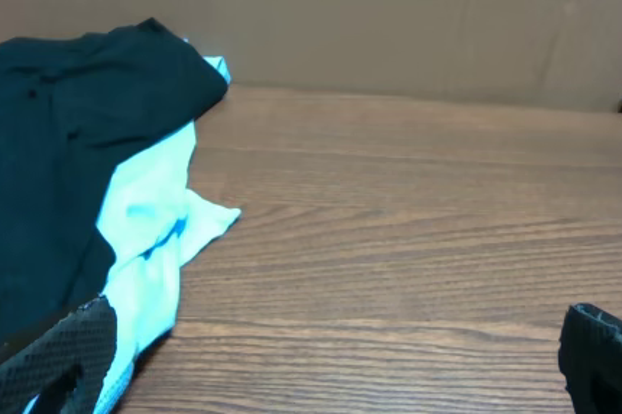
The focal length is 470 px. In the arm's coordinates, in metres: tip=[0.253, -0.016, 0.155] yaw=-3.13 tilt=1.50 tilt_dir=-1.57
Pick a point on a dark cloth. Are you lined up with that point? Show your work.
Dark cloth: at (0, 152)
Where the gripper would land if it went straight down: below the image
Error right in the image: about -0.241 m
Error up in the image: about 0.238 m
Image right, in the arm's axes = (cos(yaw), sin(yaw)) = (cos(-3.13), sin(-3.13)) = (-1.000, -0.012)
Image up, in the arm's axes = (-sin(yaw), cos(yaw)) = (0.012, -1.000)
Move = error right * image right + error up * image up = -0.241 * (-1.000, -0.012) + 0.238 * (0.012, -1.000) = (0.244, -0.235) m
New position = tip + move = (0.253, -0.016) + (0.244, -0.235) = (0.497, -0.251) m
Length of the move = sqrt(0.244^2 + (-0.235)^2) = 0.339 m
Lined up (within 0.02 m)? 0.339 >= 0.02, so no
